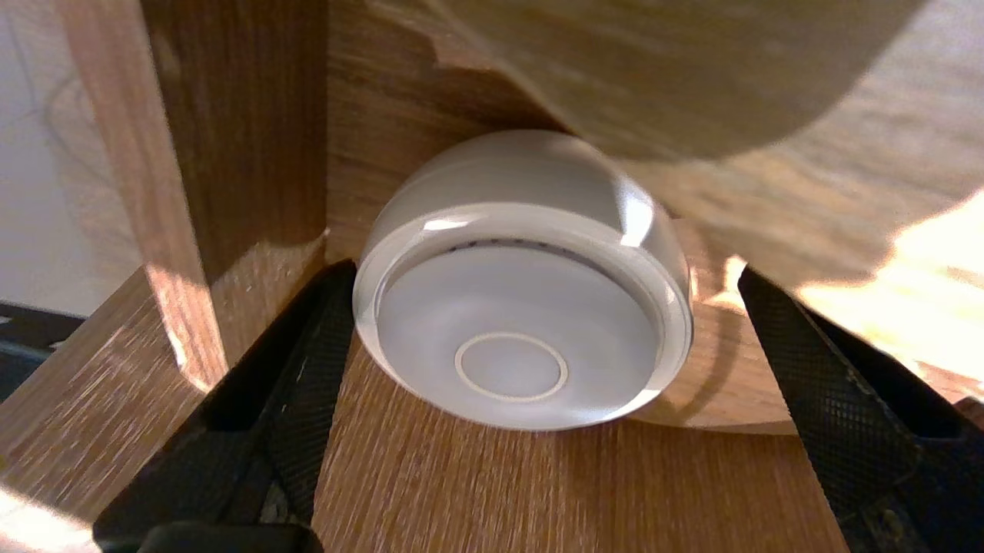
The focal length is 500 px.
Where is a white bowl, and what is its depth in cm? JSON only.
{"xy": [520, 300], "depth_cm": 9.3}
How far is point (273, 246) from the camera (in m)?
0.137
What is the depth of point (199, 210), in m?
0.099
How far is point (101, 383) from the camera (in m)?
0.114
